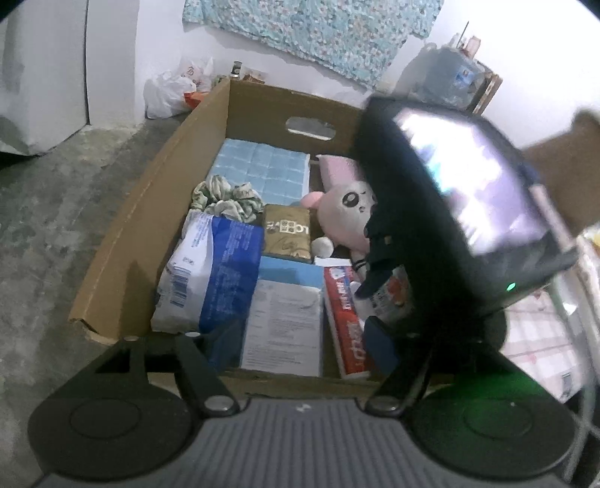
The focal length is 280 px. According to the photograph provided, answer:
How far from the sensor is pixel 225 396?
61 millimetres

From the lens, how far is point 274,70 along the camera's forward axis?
55.14 inches

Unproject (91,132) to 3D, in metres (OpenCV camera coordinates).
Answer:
(-1.143, -0.657, 1.071)

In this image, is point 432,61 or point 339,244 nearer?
point 339,244

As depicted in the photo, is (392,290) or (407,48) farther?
(407,48)

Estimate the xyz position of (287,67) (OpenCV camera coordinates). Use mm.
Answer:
(-89, -1109, 1389)

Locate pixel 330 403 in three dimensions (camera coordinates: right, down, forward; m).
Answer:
(0.007, 0.036, 0.059)

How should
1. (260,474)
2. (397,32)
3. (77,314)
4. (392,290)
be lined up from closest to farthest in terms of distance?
(260,474) < (77,314) < (392,290) < (397,32)

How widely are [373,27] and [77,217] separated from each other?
1.725 m

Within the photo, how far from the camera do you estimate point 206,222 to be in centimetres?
23.5

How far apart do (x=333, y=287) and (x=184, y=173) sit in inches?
6.87

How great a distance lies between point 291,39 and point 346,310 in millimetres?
1604

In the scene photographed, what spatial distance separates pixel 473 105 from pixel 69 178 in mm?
2250

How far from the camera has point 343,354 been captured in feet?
0.722

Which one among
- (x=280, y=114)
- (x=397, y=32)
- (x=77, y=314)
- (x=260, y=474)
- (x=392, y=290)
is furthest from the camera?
(x=397, y=32)

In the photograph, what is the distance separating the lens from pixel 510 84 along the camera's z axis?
1.297 m

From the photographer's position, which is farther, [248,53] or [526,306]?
[248,53]

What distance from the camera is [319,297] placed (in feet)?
0.810

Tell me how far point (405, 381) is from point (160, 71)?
5.571 ft

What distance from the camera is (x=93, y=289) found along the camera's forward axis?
0.109 meters

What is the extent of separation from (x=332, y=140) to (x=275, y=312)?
28.1 cm

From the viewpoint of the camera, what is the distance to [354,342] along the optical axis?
0.225 metres

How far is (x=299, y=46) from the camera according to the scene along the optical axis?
1.263 meters
